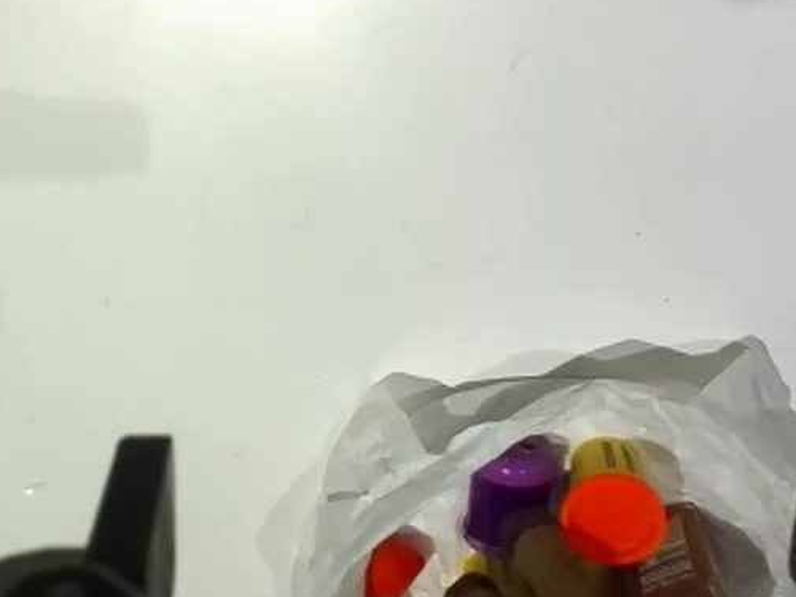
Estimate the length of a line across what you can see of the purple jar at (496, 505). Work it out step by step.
True size ≈ 7.2 cm
Edge pixels: (466, 541), (553, 441)
Size in pixels = √((553 − 466)² + (541 − 441)²) = 133 px
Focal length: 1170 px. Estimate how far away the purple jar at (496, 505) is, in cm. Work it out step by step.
Distance = focal length × true size / size in pixels = 1170 × 7.2 / 133 = 63.3 cm
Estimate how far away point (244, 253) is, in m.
0.63
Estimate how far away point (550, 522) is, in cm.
59.7
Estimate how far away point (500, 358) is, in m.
0.62
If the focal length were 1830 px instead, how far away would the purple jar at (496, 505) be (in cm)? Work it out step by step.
Distance = focal length × true size / size in pixels = 1830 × 7.2 / 133 = 99.1 cm
